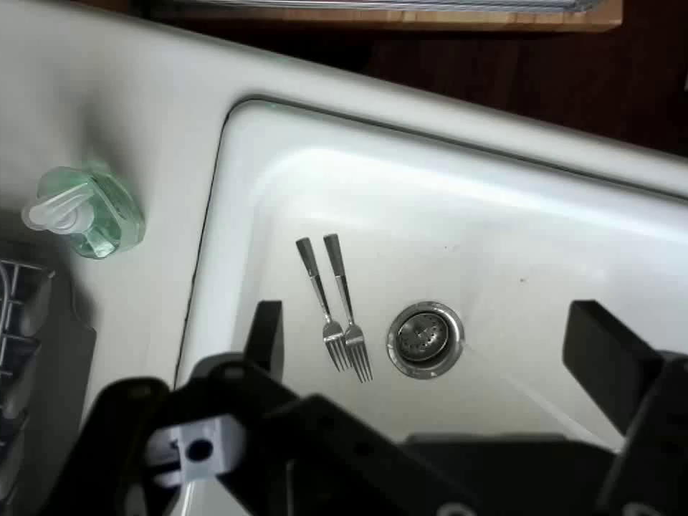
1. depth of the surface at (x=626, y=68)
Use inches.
58.9 inches.
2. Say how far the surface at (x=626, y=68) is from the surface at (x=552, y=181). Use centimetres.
120.6 centimetres.
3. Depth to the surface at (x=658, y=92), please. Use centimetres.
151.6 centimetres.
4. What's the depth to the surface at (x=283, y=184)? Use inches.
19.9 inches.
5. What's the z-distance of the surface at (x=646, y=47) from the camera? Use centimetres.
149.8 centimetres.
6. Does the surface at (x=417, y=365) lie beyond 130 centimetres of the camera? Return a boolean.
False
